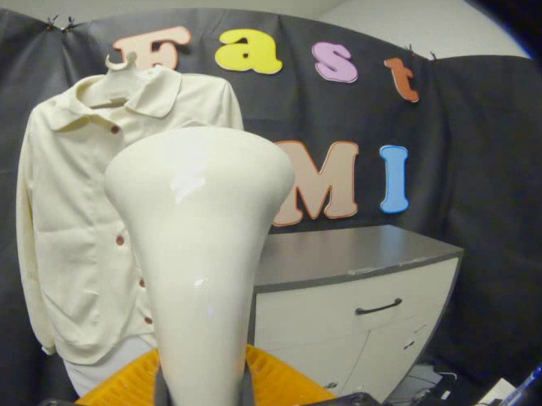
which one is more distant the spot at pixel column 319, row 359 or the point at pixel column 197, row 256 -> the spot at pixel column 319, row 359
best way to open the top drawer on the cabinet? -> Grip the dark handle and pull straight out.
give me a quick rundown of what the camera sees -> A cream button-front jacket hangs against a black cloth backdrop with colorful letters on it. A glossy white flared object fills the middle foreground, with orange ribbed pieces on either side of its lower end. Behind it is a white cabinet with a dark gray top and a dark handle.
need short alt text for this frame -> A glossy white flared object in front of a hanging jacket, a cabinet and colorful letters on black cloth.
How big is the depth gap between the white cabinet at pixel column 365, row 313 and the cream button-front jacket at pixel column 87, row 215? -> 0.076 m
